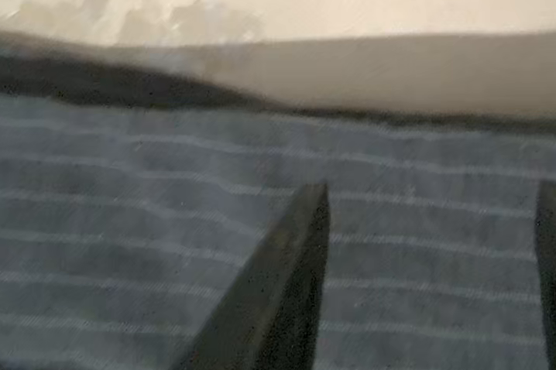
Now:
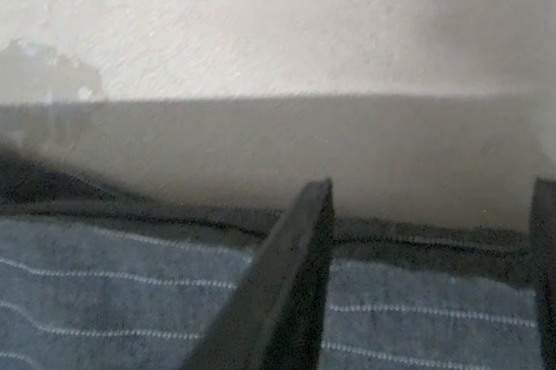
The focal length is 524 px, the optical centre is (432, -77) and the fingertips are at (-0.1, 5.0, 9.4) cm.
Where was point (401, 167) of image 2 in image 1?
[480, 82]
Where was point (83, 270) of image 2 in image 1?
[261, 148]
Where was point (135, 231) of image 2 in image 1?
[302, 116]
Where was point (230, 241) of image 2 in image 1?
[368, 121]
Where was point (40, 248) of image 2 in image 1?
[232, 133]
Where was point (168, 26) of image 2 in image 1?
out of view
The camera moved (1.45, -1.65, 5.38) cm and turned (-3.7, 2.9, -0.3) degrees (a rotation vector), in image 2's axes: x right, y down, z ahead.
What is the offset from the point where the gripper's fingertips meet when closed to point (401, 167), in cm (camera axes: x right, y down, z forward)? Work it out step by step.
Same point in image 1: (480, 82)
Lens distortion: small
Without the rotation = (480, 82) rotated by (3.7, -2.9, 0.3) degrees = (452, 45)
Disparity in y = 45 − 167 = -122 px
Pixels from centre = 45 − (-77) = 122 px
Depth = (focal length × move down − pixels from centre × move ahead) / disparity = (524 × (-1.65) − 122 × 5.38) / (-122) = (-864.6 − 656.36) / (-122) = -1520.96 / (-122) = 12.5 cm
Right of the camera ≈ -0.7 cm
Down from the camera ≈ 5.4 cm
From the fingertips = (right, down, depth) − fingertips = (-0.7, 5.4, 12.5) − (-0.1, 5.0, 9.4) = (-0.6, 0.4, 3.1) cm
Between the fingers? no
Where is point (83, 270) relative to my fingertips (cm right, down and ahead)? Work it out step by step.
Same point in image 1: (261, 148)
Lens distortion: small
Without the rotation = (261, 148) rotated by (3.7, -2.9, 0.3) degrees = (235, 112)
Disparity in y = 112 − 270 = -158 px
Pixels from centre = 112 − (-77) = 189 px
Depth = (focal length × move down − pixels from centre × move ahead) / disparity = (524 × (-1.65) − 189 × 5.38) / (-158) = (-864.6 − 1016.82) / (-158) = -1881.42 / (-158) = 11.9 cm
Right of the camera ≈ -8.0 cm
Down from the camera ≈ 7.4 cm
From the fingertips = (right, down, depth) − fingertips = (-8.0, 7.4, 11.9) − (-0.1, 5.0, 9.4) = (-7.9, 2.4, 2.5) cm
Between the fingers? no
